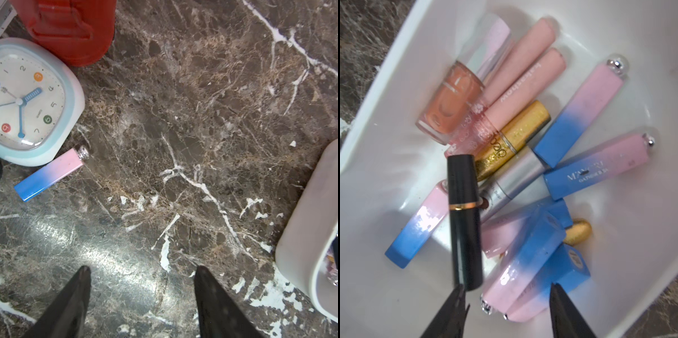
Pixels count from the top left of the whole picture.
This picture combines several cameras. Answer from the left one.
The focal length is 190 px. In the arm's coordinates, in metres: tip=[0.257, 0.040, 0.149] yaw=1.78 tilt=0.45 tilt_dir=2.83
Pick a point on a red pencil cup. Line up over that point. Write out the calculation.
Red pencil cup: at (69, 28)
Where the gripper would land: (116, 203)
Offset right in the image ≈ -0.038 m
Offset up in the image ≈ 0.142 m
Image right, in the arm's axes = (cos(yaw), sin(yaw)) = (cos(1.78), sin(1.78)) = (-0.208, 0.978)
Image up, in the arm's axes = (-sin(yaw), cos(yaw)) = (-0.978, -0.208)
Move = offset right · image right + offset up · image up = -0.038 · (-0.208, 0.978) + 0.142 · (-0.978, -0.208) = (-0.131, -0.067) m
New position = tip + move = (0.257, 0.040) + (-0.131, -0.067) = (0.126, -0.027) m
Length of the move = √((-0.131)² + (-0.067)²) = 0.147 m
Lined up to begin with (within 0.02 m)? 0.147 ≥ 0.02, so no
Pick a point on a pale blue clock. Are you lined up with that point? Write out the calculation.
Pale blue clock: at (15, 102)
Where the gripper would land: (116, 203)
Offset right in the image ≈ -0.090 m
Offset up in the image ≈ 0.101 m
Image right, in the arm's axes = (cos(yaw), sin(yaw)) = (cos(1.78), sin(1.78)) = (-0.208, 0.978)
Image up, in the arm's axes = (-sin(yaw), cos(yaw)) = (-0.978, -0.208)
Move = offset right · image right + offset up · image up = -0.090 · (-0.208, 0.978) + 0.101 · (-0.978, -0.208) = (-0.080, -0.109) m
New position = tip + move = (0.257, 0.040) + (-0.080, -0.109) = (0.177, -0.069) m
Length of the move = √((-0.080)² + (-0.109)²) = 0.135 m
Lined up (within 0.02 m)? 0.135 ≥ 0.02, so no
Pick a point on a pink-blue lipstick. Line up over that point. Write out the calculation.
Pink-blue lipstick: at (49, 175)
Where the gripper would land: (116, 203)
Offset right in the image ≈ -0.069 m
Offset up in the image ≈ 0.037 m
Image right, in the arm's axes = (cos(yaw), sin(yaw)) = (cos(1.78), sin(1.78)) = (-0.208, 0.978)
Image up, in the arm's axes = (-sin(yaw), cos(yaw)) = (-0.978, -0.208)
Move = offset right · image right + offset up · image up = -0.069 · (-0.208, 0.978) + 0.037 · (-0.978, -0.208) = (-0.022, -0.075) m
New position = tip + move = (0.257, 0.040) + (-0.022, -0.075) = (0.235, -0.035) m
Length of the move = √((-0.022)² + (-0.075)²) = 0.078 m
Lined up to begin with (within 0.02 m)? 0.078 ≥ 0.02, so no
